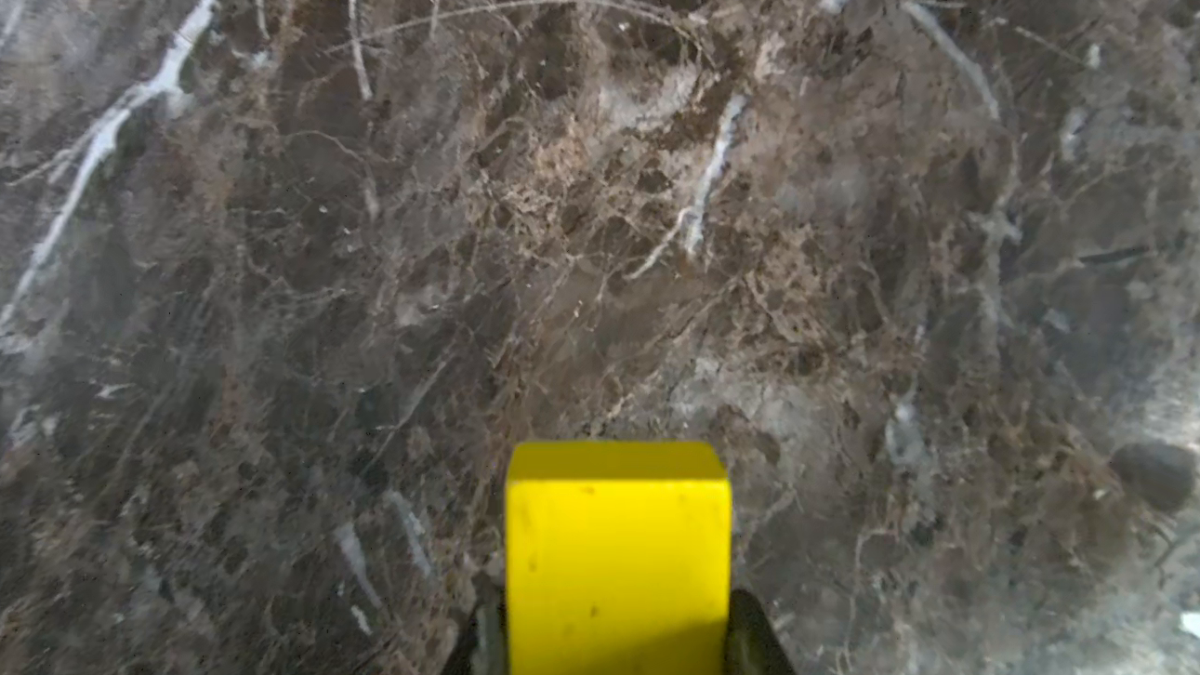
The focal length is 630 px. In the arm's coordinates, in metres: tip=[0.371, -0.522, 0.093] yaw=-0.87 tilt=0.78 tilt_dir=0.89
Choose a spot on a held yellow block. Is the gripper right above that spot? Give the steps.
Held yellow block: pixel (617, 517)
Where the gripper would land: (601, 620)
Offset right in the image ~ 0.005 m
Offset up in the image ~ 0.015 m
Image right, in the arm's axes = (cos(yaw), sin(yaw)) = (cos(-0.87), sin(-0.87)) = (0.645, -0.764)
Image up, in the arm's axes = (-sin(yaw), cos(yaw)) = (0.764, 0.645)
Move = offset right * image right + offset up * image up = 0.005 * (0.645, -0.764) + 0.015 * (0.764, 0.645) = (0.015, 0.006) m
Goal = tip + move = (0.371, -0.522) + (0.015, 0.006) = (0.386, -0.516) m
Distance to move = sqrt(0.015**2 + 0.006**2) = 0.016 m
Lined up (within 0.02 m)? 0.016 < 0.02, so yes
